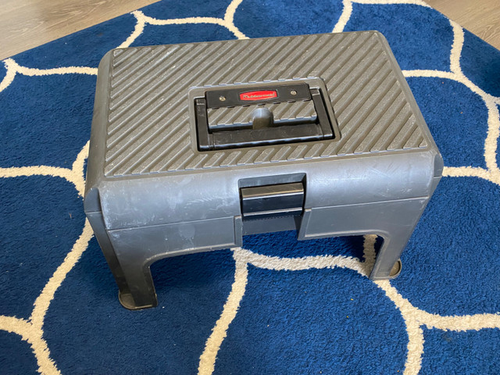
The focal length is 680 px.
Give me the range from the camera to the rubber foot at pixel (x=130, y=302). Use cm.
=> It's about 89.1cm away.
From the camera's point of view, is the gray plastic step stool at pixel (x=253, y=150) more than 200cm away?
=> no
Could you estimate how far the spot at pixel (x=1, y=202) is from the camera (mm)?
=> About 998mm from the camera.
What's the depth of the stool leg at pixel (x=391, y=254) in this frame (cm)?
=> The camera is 87.0cm from the stool leg at pixel (x=391, y=254).
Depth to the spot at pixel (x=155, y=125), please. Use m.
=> 0.789m, roughly.
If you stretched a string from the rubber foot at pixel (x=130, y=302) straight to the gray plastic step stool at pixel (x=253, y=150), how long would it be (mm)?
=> That's roughly 280mm.
